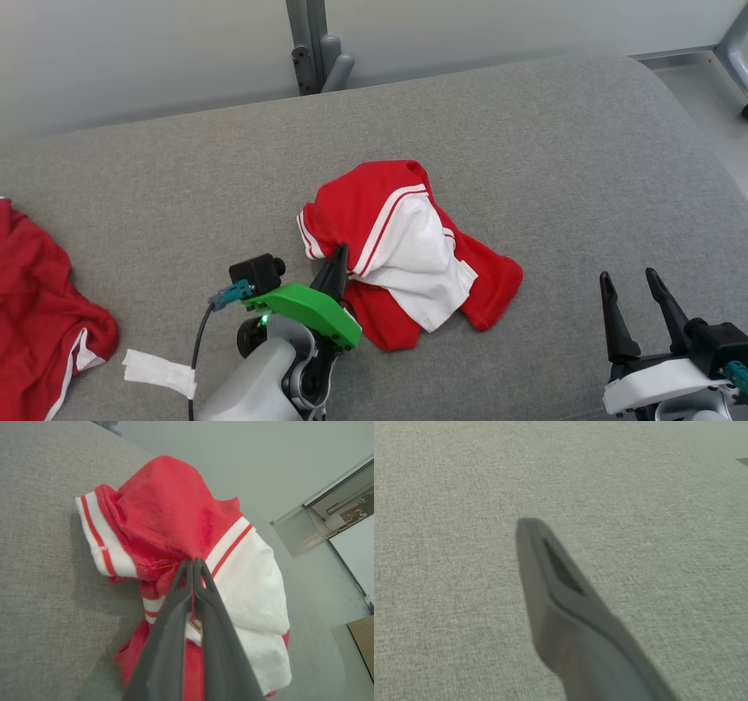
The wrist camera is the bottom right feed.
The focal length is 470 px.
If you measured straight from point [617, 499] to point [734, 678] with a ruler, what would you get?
It comes to 139 mm.
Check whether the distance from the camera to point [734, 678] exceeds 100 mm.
Yes
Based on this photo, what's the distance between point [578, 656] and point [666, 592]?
208 mm
